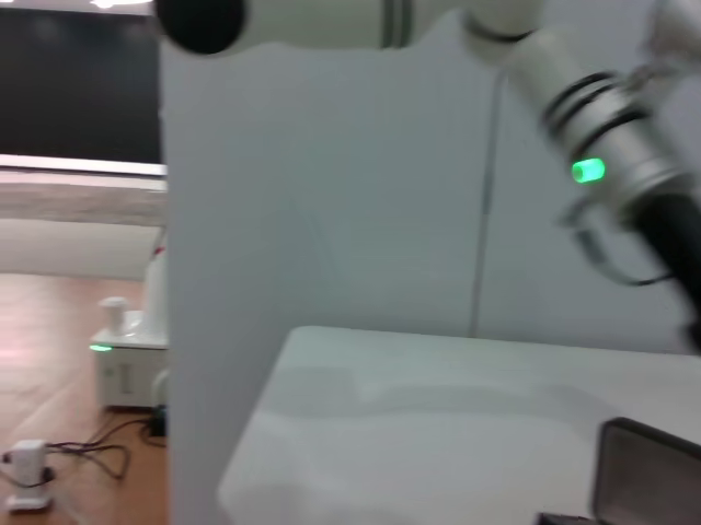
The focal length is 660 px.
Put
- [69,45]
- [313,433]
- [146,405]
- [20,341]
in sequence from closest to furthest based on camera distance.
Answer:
[313,433] → [146,405] → [20,341] → [69,45]

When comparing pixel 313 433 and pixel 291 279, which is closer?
pixel 313 433

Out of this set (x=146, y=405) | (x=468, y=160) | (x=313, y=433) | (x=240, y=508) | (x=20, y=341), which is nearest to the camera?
(x=240, y=508)

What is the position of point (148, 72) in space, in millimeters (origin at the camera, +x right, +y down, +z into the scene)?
(-1649, -1518, 5263)

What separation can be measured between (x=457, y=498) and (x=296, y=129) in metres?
0.45

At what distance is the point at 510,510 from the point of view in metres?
0.45

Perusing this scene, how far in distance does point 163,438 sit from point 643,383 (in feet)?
5.64

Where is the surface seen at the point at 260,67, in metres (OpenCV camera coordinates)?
(-0.109, -0.220, 0.739)

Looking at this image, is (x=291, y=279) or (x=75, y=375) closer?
(x=291, y=279)

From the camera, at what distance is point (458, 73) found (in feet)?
2.41

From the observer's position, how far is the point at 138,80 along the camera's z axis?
529.1 centimetres

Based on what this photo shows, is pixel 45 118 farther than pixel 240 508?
Yes

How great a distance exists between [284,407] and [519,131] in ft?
1.34

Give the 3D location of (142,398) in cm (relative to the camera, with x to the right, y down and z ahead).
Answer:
(-71.1, 44.3, 220.9)

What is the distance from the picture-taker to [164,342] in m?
2.13

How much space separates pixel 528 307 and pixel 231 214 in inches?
14.61

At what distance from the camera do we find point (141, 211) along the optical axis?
515.8 centimetres

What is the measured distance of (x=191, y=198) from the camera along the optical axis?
2.572ft

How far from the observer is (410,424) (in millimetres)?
562

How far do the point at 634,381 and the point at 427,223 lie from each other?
10.95 inches

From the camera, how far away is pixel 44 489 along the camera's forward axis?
5.621 feet

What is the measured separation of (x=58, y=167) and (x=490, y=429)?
573.0 cm

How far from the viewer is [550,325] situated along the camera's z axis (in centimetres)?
80.0
